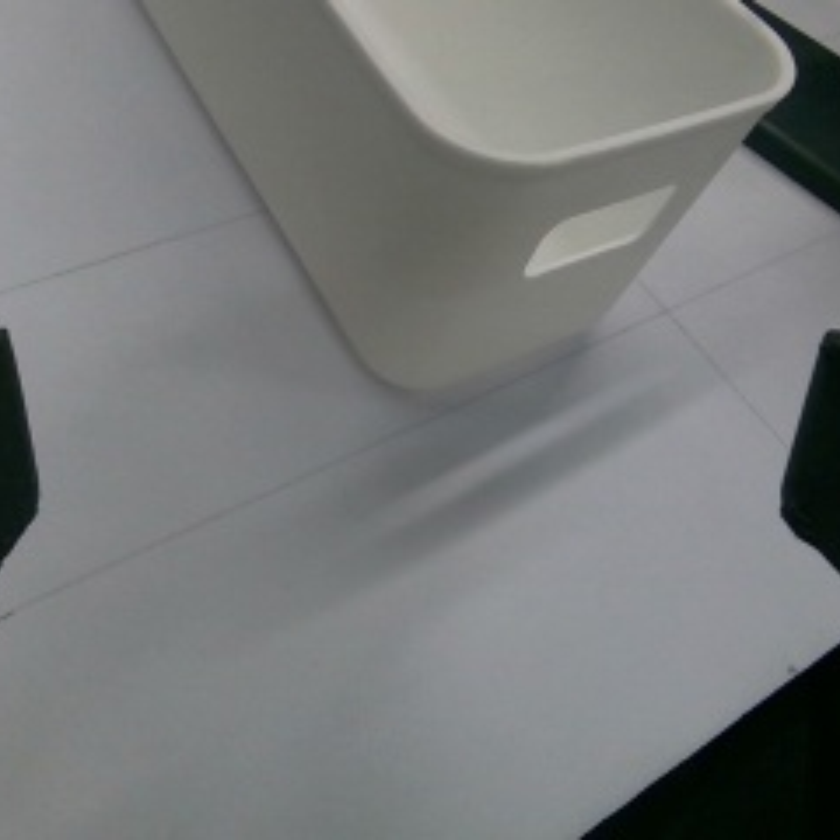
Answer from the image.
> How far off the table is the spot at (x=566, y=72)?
Relative to the table, the height of the spot at (x=566, y=72) is 5.0 centimetres.
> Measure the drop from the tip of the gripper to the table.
The tool tip's height over the table is 9.7 centimetres.
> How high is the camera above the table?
The lens's height over the table is 18.6 centimetres.
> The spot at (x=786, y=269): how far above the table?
Relative to the table, the height of the spot at (x=786, y=269) is 0.0 centimetres.
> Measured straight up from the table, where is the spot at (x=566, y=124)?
The spot at (x=566, y=124) is 3.7 centimetres above the table.
